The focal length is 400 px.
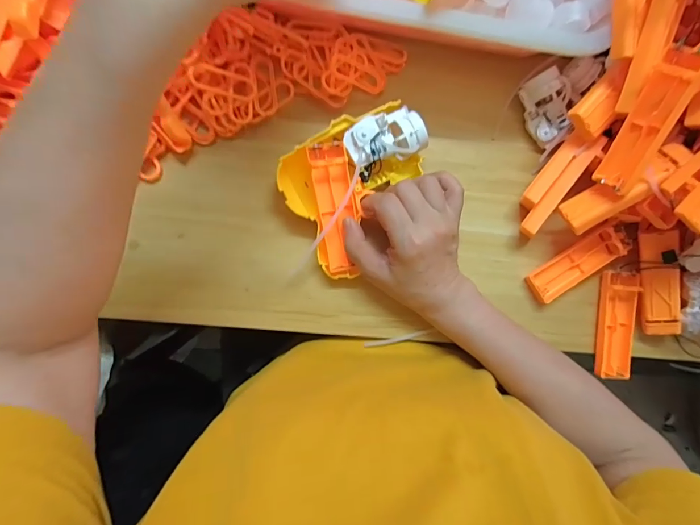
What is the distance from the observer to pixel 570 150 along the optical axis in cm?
34.8

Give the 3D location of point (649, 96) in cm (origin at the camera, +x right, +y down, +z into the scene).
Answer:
(23.5, -13.0, 28.8)

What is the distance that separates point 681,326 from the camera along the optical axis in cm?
36.8

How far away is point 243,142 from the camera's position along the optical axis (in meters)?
0.381

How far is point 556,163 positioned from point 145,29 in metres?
0.329

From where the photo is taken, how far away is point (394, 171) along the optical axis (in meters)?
0.369

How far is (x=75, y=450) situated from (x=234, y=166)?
253mm

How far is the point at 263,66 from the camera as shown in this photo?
372 mm

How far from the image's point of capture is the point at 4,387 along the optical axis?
20.6cm

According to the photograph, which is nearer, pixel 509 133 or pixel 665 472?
pixel 665 472

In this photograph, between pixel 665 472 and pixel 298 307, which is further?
pixel 298 307

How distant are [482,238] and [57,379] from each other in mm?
343

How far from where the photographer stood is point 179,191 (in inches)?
14.83

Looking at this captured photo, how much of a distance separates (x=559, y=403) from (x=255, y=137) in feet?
1.186

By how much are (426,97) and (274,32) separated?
0.492ft

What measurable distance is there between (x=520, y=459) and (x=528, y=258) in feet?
0.727

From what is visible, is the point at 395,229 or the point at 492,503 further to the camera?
the point at 395,229

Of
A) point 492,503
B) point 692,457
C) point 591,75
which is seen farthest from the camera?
point 692,457

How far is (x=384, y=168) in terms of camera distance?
0.367 meters

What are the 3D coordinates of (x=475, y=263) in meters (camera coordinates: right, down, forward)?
(0.128, 0.001, 0.393)

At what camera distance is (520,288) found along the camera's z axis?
15.37 inches

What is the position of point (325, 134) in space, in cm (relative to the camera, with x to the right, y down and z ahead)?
(-2.0, -11.1, 34.9)

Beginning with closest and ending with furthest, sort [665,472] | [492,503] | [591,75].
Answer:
[492,503] → [665,472] → [591,75]
